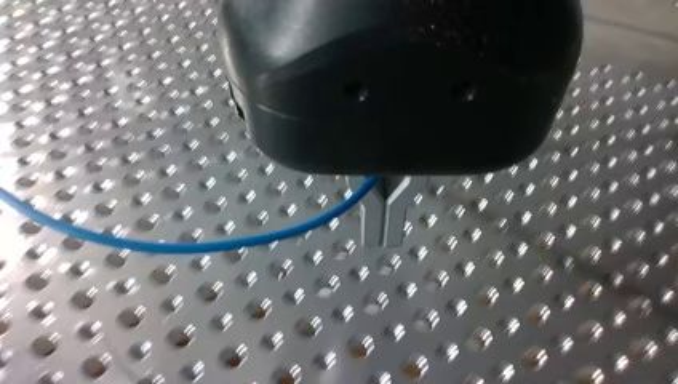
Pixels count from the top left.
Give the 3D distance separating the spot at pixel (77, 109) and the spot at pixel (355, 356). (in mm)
189 millimeters.

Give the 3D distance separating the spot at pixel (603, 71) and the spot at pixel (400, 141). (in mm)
285 millimeters.

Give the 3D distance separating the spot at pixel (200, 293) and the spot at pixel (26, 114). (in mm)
143 millimeters.

